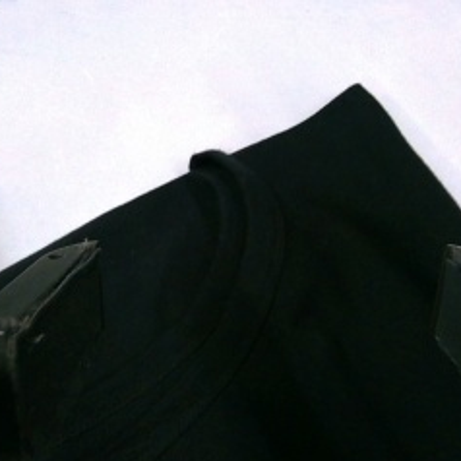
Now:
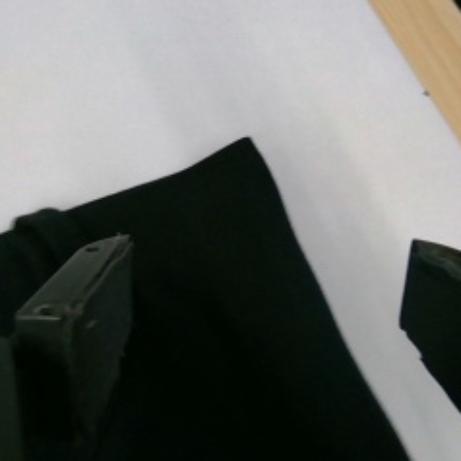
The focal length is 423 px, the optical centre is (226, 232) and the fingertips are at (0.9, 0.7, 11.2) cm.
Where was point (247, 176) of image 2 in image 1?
[365, 117]
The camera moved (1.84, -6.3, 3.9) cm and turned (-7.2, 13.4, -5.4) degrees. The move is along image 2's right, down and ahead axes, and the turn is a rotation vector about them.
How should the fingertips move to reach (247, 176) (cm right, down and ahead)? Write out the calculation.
In image 1: (365, 117)
Lens distortion: small
Corrected for the turn = (365, 117) rotated by (7.2, -13.4, 5.4) degrees = (277, 74)
Disparity in y = 74 − 176 = -102 px
Pixels from centre = 74 − 232 = -158 px
Depth = (focal length × move down − pixels from centre × move ahead) / disparity = (423 × (-6.3) − (-158) × 3.9) / (-102) = (-2664.9 − (-616.2)) / (-102) = -2048.7 / (-102) = 20.1 cm
Right of the camera = (x − centre x) × depth / focal length = (247 − 226) × 20.1 / 423 = 1.0 cm
Down from the camera = (y − centre y) × depth / focal length = (176 − 232) × 20.1 / 423 = -2.7 cm
From the fingertips = (right, down, depth) − fingertips = (1.0, -2.7, 20.1) − (0.9, 0.7, 11.2) = (0.1, -3.4, 8.9) cm
If I closed now, would that point be between the fingertips? no
